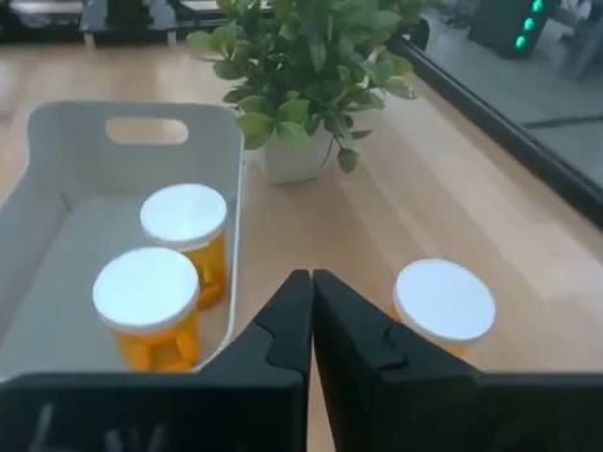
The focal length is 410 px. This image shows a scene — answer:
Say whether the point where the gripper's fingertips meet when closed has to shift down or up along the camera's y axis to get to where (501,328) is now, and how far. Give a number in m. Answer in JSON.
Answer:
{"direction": "down", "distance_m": 0.048}

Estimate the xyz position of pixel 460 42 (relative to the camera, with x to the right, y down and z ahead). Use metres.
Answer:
(1.399, -1.627, 3.704)

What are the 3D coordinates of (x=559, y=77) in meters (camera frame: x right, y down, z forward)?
(1.967, -1.138, 3.240)

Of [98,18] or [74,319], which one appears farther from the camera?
[98,18]

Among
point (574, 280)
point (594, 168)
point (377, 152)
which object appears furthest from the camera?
point (594, 168)

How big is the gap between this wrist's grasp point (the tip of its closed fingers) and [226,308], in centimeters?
15.9

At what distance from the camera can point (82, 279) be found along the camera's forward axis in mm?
263

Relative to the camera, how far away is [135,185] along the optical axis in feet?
1.031

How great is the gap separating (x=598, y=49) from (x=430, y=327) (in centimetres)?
395.0

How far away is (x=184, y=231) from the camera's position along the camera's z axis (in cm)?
20.6

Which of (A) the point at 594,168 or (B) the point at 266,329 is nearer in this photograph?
(B) the point at 266,329

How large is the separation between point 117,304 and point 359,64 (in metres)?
0.227

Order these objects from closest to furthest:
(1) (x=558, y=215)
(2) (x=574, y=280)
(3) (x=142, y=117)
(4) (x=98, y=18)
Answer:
(3) (x=142, y=117), (2) (x=574, y=280), (1) (x=558, y=215), (4) (x=98, y=18)

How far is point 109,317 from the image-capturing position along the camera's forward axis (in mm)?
169

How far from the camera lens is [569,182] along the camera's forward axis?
382 mm

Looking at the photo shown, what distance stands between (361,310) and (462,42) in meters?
4.229

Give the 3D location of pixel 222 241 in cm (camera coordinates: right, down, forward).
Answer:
(-4.4, 0.9, 22.5)

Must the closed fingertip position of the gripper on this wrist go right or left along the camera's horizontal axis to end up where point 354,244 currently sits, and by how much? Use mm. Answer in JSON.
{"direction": "right", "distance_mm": 37}

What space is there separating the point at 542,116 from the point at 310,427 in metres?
2.988

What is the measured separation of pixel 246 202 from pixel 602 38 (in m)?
3.863

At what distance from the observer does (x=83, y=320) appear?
0.243 metres

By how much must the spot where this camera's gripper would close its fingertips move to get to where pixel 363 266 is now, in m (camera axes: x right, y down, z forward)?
(0.041, 0.011, 0.191)

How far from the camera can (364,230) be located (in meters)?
0.328

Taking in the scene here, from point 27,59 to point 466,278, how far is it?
0.586m

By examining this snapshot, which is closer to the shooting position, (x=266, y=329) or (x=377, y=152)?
(x=266, y=329)

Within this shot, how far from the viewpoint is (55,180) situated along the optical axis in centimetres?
28.2

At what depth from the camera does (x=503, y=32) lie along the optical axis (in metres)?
3.435
